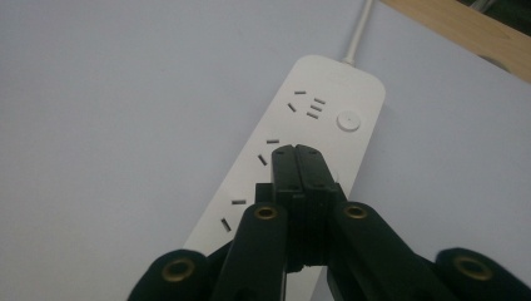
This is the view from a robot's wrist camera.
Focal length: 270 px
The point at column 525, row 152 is 0 millimeters above the table.
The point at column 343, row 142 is 31 millimeters above the table.
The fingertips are 72 millimeters off the table.
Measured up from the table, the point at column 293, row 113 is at 32 millimeters.
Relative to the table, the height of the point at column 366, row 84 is 32 millimeters.
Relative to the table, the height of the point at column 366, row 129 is 31 millimeters.
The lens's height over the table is 175 millimeters.
